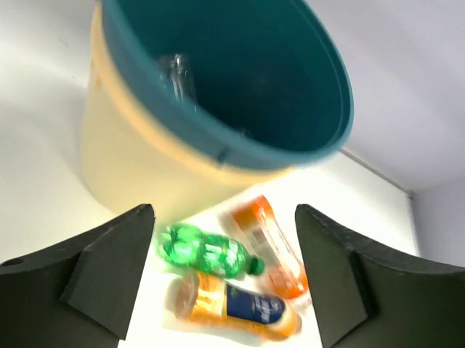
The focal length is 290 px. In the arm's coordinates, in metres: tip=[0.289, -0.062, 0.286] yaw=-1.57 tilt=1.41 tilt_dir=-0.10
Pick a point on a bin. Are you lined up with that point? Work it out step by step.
Bin: at (157, 150)
Spot straight below the gripper: (110, 279)
Error right in the image ~ -0.022 m, after correcting for the viewing angle (in raw pixels, the point is right of the landing spot)
Error up in the image ~ 0.066 m
Image right, in the arm's axes = (cos(yaw), sin(yaw)) = (cos(-1.57), sin(-1.57)) = (0.001, -1.000)
Image up, in the arm's axes = (-sin(yaw), cos(yaw)) = (1.000, 0.001)
Move = error right * image right + error up * image up = -0.022 * (0.001, -1.000) + 0.066 * (1.000, 0.001) = (0.066, 0.022) m
Goal = tip + move = (0.289, -0.062) + (0.066, 0.022) = (0.355, -0.040) m
Length of the move = sqrt(0.066**2 + 0.022**2) = 0.070 m
Lined up (within 0.02 m)? 0.070 >= 0.02, so no
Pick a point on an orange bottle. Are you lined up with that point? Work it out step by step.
Orange bottle: at (254, 220)
Spot straight below the gripper: (110, 279)
Error right in the image ~ 0.192 m
Error up in the image ~ 0.100 m
Image right, in the arm's axes = (cos(yaw), sin(yaw)) = (cos(-1.57), sin(-1.57)) = (0.001, -1.000)
Image up, in the arm's axes = (-sin(yaw), cos(yaw)) = (1.000, 0.001)
Move = error right * image right + error up * image up = 0.192 * (0.001, -1.000) + 0.100 * (1.000, 0.001) = (0.100, -0.192) m
Goal = tip + move = (0.289, -0.062) + (0.100, -0.192) = (0.389, -0.254) m
Length of the move = sqrt(0.100**2 + (-0.192)**2) = 0.216 m
Lined up (within 0.02 m)? 0.216 >= 0.02, so no
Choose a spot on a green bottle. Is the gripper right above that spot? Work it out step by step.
Green bottle: at (215, 254)
Spot straight below the gripper: (110, 279)
Error right in the image ~ 0.121 m
Error up in the image ~ 0.037 m
Image right, in the arm's axes = (cos(yaw), sin(yaw)) = (cos(-1.57), sin(-1.57)) = (0.001, -1.000)
Image up, in the arm's axes = (-sin(yaw), cos(yaw)) = (1.000, 0.001)
Move = error right * image right + error up * image up = 0.121 * (0.001, -1.000) + 0.037 * (1.000, 0.001) = (0.037, -0.121) m
Goal = tip + move = (0.289, -0.062) + (0.037, -0.121) = (0.326, -0.183) m
Length of the move = sqrt(0.037**2 + (-0.121)**2) = 0.127 m
Lined up (within 0.02 m)? 0.127 >= 0.02, so no
